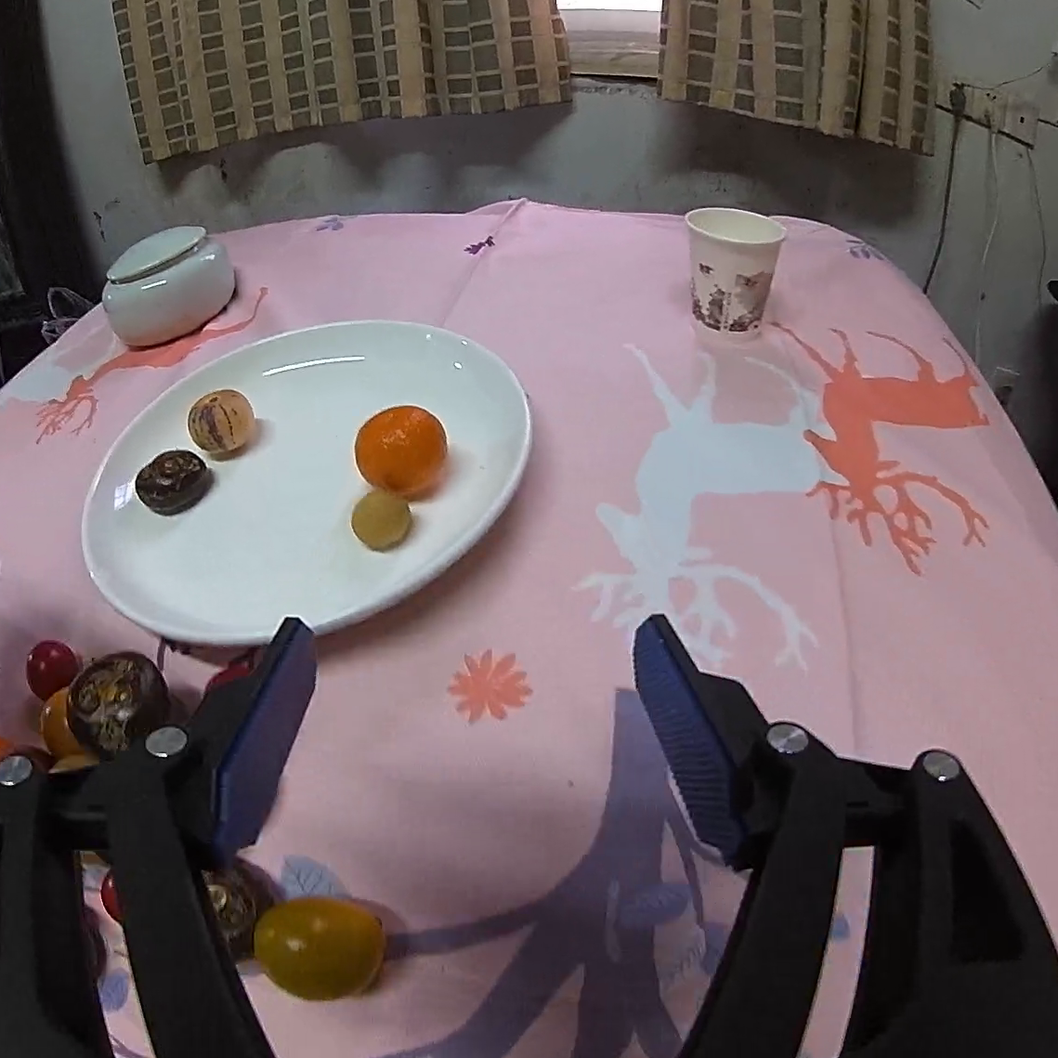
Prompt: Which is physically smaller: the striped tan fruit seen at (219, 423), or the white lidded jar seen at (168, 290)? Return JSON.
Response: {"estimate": "striped tan fruit"}

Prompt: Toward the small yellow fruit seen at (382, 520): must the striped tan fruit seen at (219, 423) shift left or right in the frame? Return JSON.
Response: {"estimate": "right"}

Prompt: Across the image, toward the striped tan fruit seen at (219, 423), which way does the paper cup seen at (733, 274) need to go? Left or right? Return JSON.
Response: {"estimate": "left"}

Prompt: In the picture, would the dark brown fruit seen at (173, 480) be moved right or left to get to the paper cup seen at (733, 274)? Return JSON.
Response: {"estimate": "right"}

